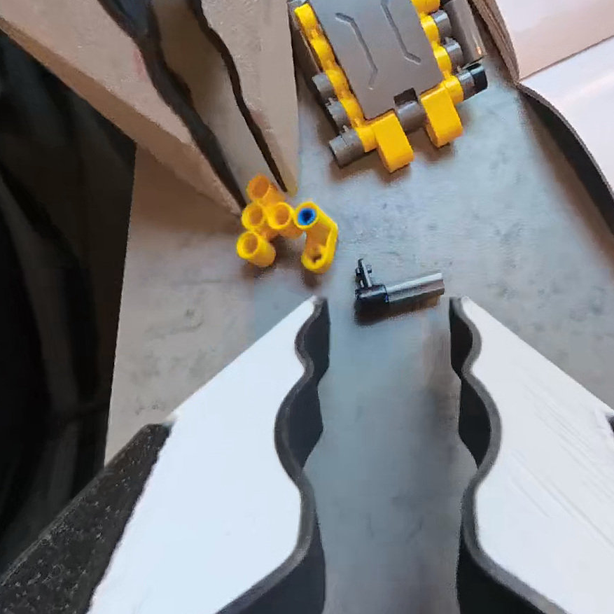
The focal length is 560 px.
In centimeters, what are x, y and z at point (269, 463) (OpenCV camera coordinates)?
(-0.5, 2.4, 8.5)

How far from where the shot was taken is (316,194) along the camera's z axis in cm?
16.9

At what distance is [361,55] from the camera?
0.157 m

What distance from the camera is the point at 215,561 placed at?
0.233ft

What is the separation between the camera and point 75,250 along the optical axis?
28.2 cm

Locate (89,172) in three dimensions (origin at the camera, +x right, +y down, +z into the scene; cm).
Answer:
(-9.4, -5.8, 28.1)

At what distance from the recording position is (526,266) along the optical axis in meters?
0.158

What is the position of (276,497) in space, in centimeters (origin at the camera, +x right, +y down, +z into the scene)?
(-0.4, 2.7, 7.9)

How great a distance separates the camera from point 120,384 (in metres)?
0.161

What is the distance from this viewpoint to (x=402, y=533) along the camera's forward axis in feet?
0.471

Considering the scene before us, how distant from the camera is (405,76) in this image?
0.516ft

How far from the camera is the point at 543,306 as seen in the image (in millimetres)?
155
